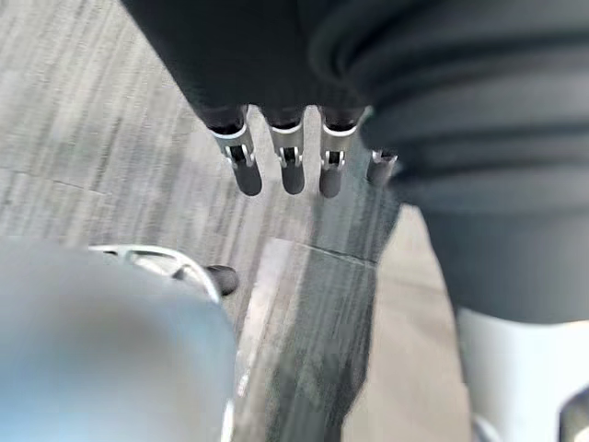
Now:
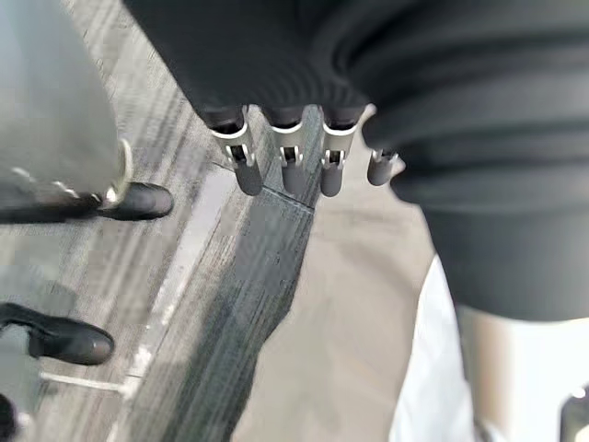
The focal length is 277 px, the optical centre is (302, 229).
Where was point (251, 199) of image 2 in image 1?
[306, 261]
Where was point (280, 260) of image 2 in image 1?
[340, 317]
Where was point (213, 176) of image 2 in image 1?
[269, 247]
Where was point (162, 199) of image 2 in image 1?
[228, 277]
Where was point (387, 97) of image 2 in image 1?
on the gripper
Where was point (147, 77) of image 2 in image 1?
[203, 170]
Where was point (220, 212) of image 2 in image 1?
[279, 279]
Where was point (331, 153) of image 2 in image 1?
on the gripper
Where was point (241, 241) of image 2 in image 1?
[301, 304]
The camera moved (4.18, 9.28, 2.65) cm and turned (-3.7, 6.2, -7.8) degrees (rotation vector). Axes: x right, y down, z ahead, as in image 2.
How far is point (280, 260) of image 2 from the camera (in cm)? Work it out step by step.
Same point in image 1: (340, 317)
Lens distortion: small
With the camera's turn undone = (340, 317) rotated by (3.7, -6.2, 7.8) degrees = (299, 299)
Shift in y = 299 − 260 = 39 px
Pixels from centre = 299 − 229 = 70 px
Depth = (focal length × move down − pixels from centre × move ahead) / shift = (277 × 9.28 − 70 × 2.65) / 39 = (2570.56 − 185.5) / 39 = 2385.06 / 39 = 61.2 cm
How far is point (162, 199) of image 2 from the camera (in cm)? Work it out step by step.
Same point in image 1: (228, 277)
Lens distortion: small
With the camera's turn undone = (228, 277) rotated by (3.7, -6.2, 7.8) degrees = (191, 247)
Shift in y = 247 − 199 = 48 px
Pixels from centre = 247 − 229 = 18 px
Depth = (focal length × move down − pixels from centre × move ahead) / shift = (277 × 9.28 − 18 × 2.65) / 48 = (2570.56 − 47.7) / 48 = 2522.86 / 48 = 52.6 cm
